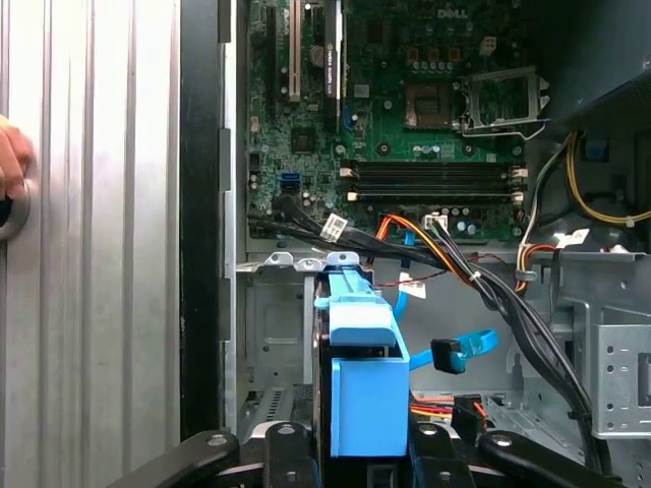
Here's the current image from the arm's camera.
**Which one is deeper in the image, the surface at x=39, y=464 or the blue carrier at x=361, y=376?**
surface at x=39, y=464

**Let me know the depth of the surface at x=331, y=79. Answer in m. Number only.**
0.285

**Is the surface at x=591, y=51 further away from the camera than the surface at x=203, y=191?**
yes

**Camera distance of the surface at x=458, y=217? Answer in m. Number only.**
0.351

